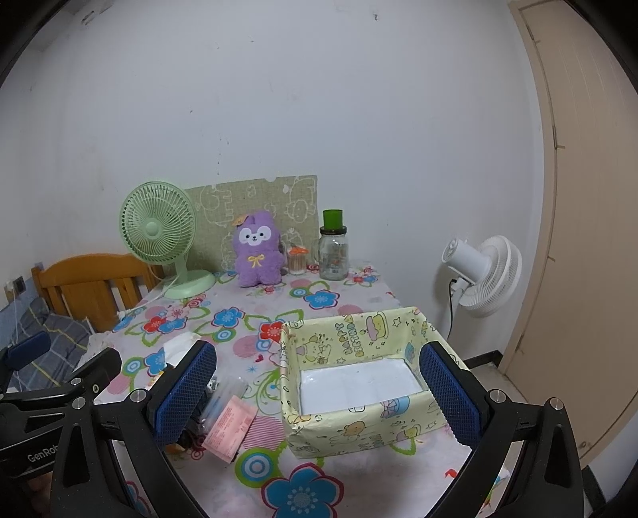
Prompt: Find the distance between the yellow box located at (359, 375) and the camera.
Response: Close to 33.7cm.

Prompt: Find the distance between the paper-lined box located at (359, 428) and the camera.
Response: Close to 19.0cm.

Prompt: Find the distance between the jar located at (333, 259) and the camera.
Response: Close to 64.8cm.

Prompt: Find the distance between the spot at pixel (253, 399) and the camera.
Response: Close to 31.0cm.

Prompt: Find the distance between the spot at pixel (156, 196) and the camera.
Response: Close to 46.8cm.

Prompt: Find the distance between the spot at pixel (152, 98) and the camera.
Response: Close to 51.9cm.

